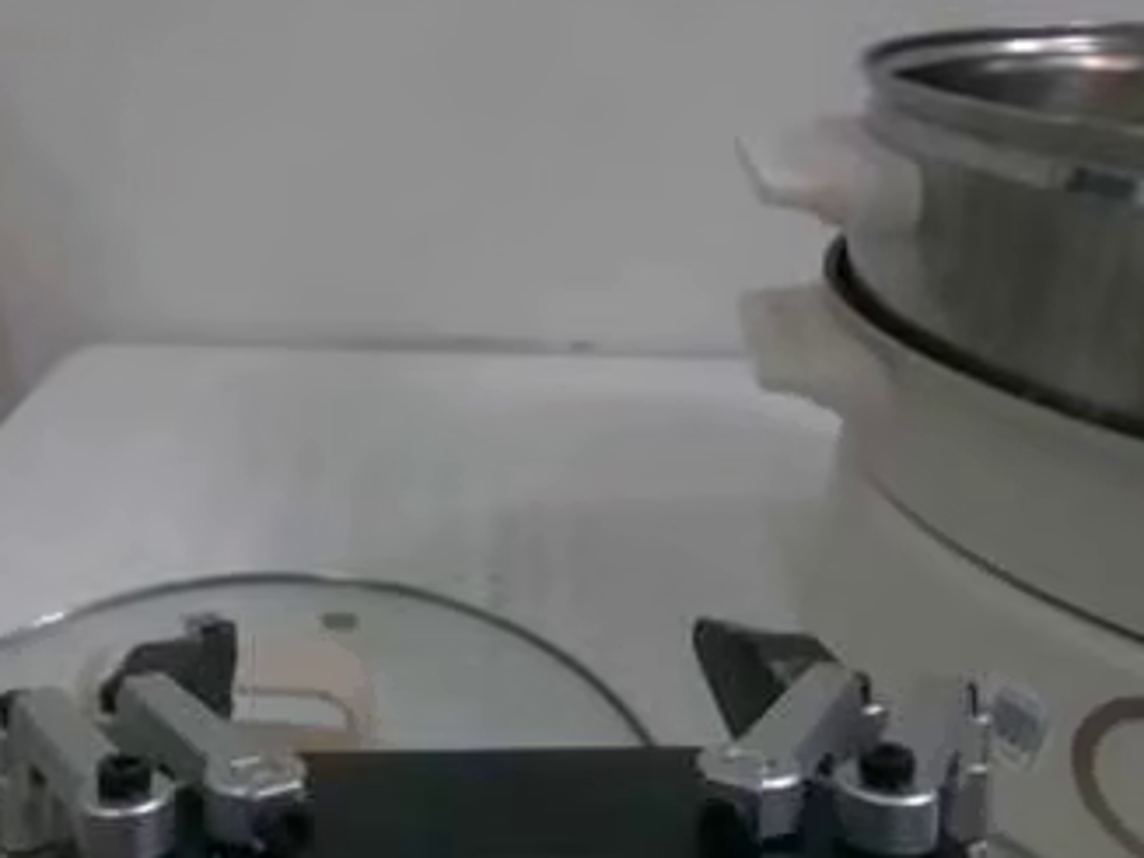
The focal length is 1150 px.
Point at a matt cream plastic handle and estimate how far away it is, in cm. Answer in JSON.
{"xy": [830, 173], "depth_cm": 33.8}
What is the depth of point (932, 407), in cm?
32.4
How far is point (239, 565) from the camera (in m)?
0.50
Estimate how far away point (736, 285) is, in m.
0.70
